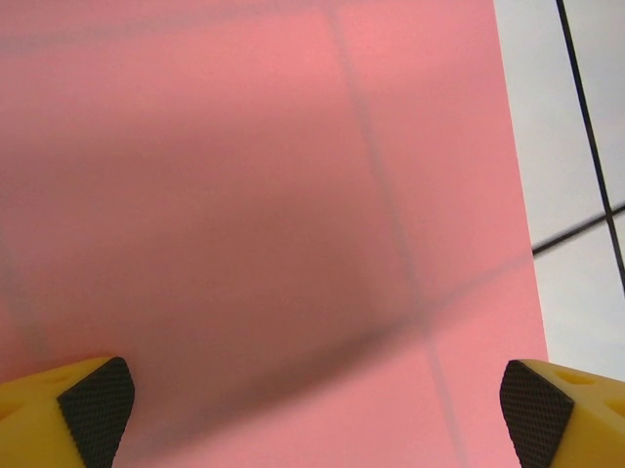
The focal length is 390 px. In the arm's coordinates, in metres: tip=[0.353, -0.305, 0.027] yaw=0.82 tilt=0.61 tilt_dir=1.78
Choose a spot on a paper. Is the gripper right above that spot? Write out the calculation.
Paper: pixel (294, 195)
Going straight down, the gripper lands at: (292, 357)
Error right in the picture ~ 0.001 m
Error up in the picture ~ 0.046 m
Picture right, in the arm's axes = (cos(yaw), sin(yaw)) = (cos(0.82), sin(0.82)) = (0.682, 0.731)
Picture up, in the arm's axes = (-sin(yaw), cos(yaw)) = (-0.731, 0.682)
Move = error right * picture right + error up * picture up = 0.001 * (0.682, 0.731) + 0.046 * (-0.731, 0.682) = (-0.033, 0.032) m
Goal = tip + move = (0.353, -0.305) + (-0.033, 0.032) = (0.320, -0.273) m
Length of the move = sqrt((-0.033)**2 + 0.032**2) = 0.046 m
Lined up (within 0.02 m)? 0.046 >= 0.02, so no
